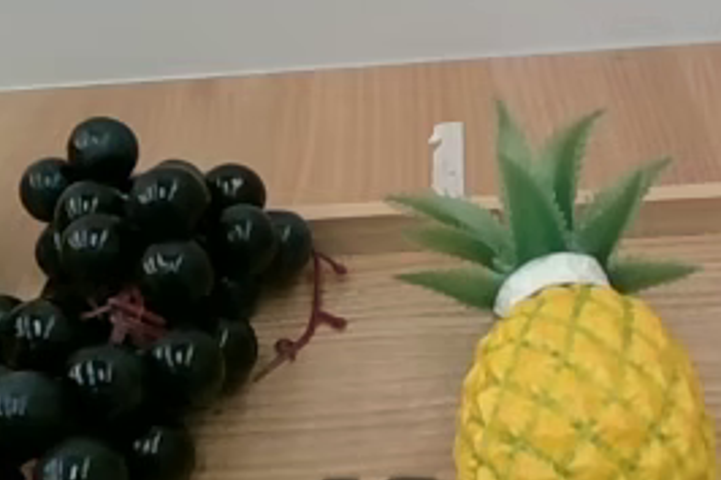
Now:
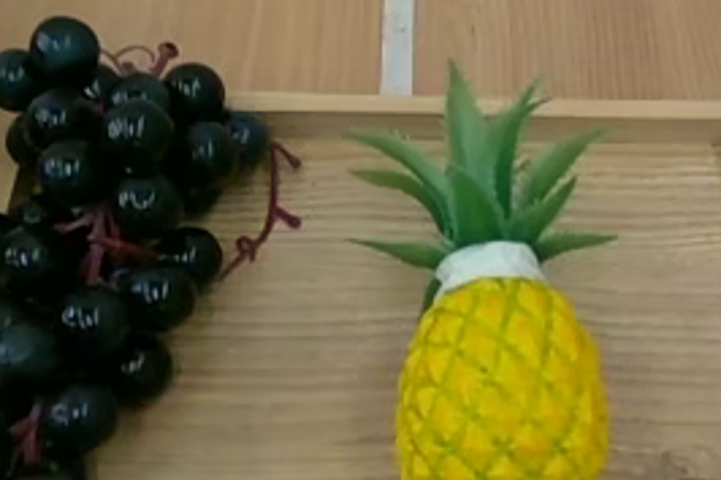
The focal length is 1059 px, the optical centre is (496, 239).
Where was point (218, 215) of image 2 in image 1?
[256, 322]
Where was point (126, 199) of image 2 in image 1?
[152, 263]
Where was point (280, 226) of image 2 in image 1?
[324, 328]
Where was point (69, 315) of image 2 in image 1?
[78, 371]
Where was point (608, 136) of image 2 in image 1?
[677, 227]
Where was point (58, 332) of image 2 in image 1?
[64, 384]
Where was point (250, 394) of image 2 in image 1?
out of view
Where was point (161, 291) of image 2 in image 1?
[185, 355]
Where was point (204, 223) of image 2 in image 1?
[240, 318]
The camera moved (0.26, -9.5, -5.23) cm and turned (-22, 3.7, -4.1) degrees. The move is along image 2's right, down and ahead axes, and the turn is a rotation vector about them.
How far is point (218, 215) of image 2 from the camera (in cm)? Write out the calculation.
Same point in image 1: (256, 322)
Lens distortion: small
Corrected for the turn = (256, 322) rotated by (22, -3.7, 4.1) degrees = (178, -119)
Disparity in y = -119 - 215 = -334 px
Pixels from centre = -119 - 239 = -358 px
Depth = (focal length * move down - pixels from centre * move ahead) / disparity = (1059 * (-9.5) - (-358) * (-5.23)) / (-334) = (-10060.5 - 1872.34) / (-334) = -11932.84 / (-334) = 35.7 cm
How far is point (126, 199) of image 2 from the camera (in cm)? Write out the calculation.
Same point in image 1: (152, 263)
Lens distortion: small
Corrected for the turn = (152, 263) rotated by (22, -3.7, 4.1) degrees = (60, -197)
Disparity in y = -197 - 199 = -396 px
Pixels from centre = -197 - 239 = -436 px
Depth = (focal length * move down - pixels from centre * move ahead) / disparity = (1059 * (-9.5) - (-436) * (-5.23)) / (-396) = (-10060.5 - 2280.28) / (-396) = -12340.78 / (-396) = 31.2 cm
